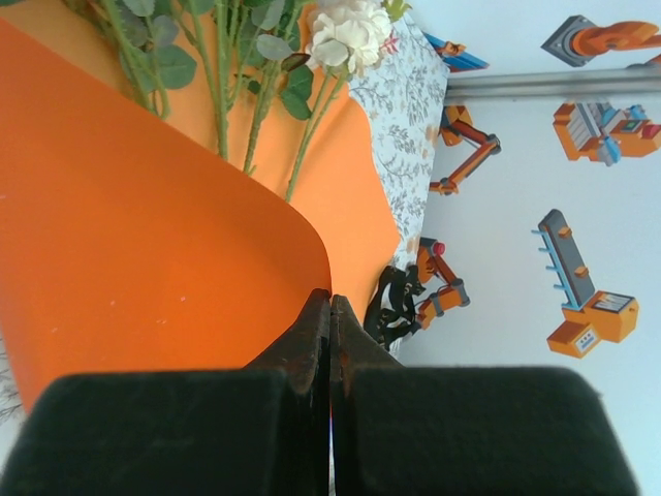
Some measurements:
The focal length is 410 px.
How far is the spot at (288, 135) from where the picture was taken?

40.4 centimetres.

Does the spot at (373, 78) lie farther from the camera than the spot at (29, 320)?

Yes.

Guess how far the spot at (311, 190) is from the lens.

45.2 centimetres.

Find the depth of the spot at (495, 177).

75.9 centimetres.

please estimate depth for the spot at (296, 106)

39.4 centimetres.

